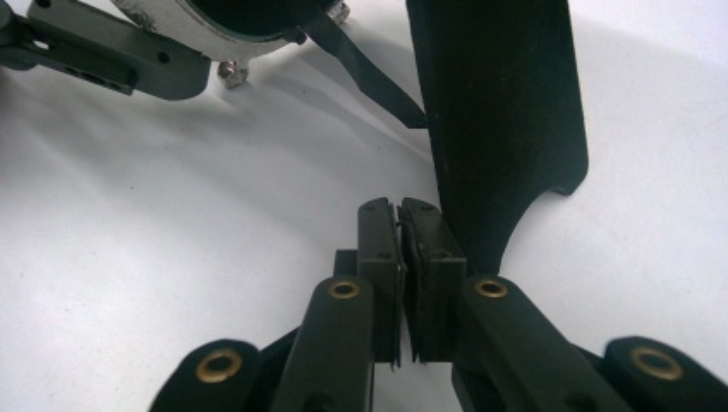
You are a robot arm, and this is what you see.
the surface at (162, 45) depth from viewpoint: 10.7 cm.
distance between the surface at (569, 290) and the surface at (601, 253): 1.8 cm.
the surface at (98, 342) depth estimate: 10.0 cm.
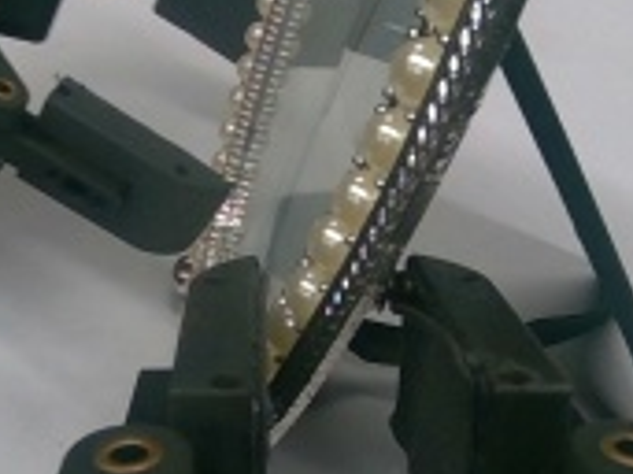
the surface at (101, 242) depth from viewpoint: 22.7 cm.
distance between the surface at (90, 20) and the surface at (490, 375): 27.9 cm.
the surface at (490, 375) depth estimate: 7.6 cm.
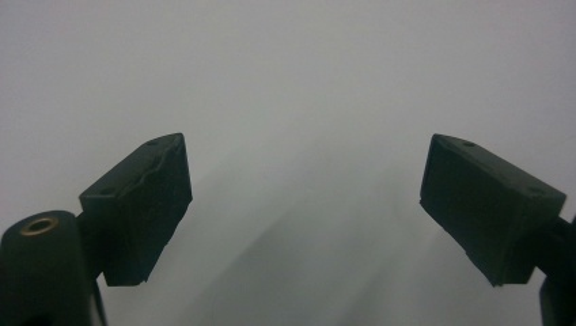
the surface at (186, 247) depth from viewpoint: 12.7 cm.
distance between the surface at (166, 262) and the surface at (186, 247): 1.0 cm.
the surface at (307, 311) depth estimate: 10.6 cm.
